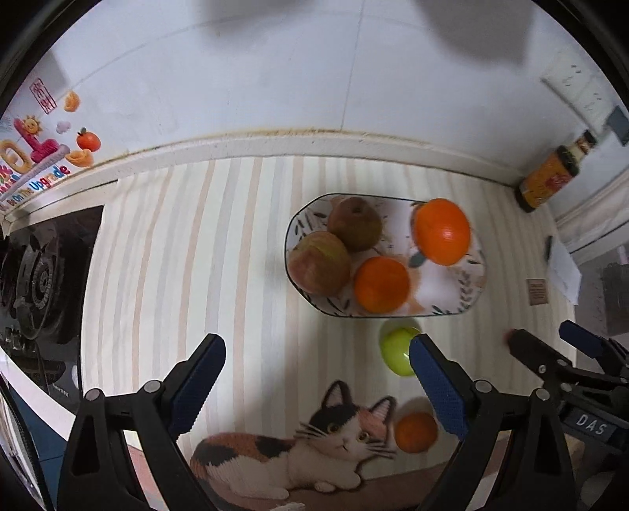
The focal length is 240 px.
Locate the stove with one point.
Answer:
[43,275]

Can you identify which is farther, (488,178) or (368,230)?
(488,178)

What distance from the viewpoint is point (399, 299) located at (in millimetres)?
242

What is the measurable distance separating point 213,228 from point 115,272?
0.182m

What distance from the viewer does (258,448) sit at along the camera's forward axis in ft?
0.743

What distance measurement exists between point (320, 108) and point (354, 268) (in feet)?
0.714

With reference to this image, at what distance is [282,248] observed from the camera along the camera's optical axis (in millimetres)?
301

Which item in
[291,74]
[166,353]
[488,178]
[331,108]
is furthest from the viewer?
[488,178]

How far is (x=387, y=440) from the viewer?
235mm

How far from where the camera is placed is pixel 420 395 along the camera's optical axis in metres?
0.254

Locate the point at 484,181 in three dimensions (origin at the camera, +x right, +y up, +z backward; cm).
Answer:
(32.5, 16.6, -36.3)

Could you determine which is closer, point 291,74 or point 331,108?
point 291,74

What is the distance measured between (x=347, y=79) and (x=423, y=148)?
6.62 inches

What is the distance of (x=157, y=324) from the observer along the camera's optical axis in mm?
263

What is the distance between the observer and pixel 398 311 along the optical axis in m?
0.263

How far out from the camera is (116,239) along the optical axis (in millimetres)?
293

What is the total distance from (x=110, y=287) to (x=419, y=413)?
45.8 cm

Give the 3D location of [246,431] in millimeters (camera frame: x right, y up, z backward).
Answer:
(-84, -197, -232)
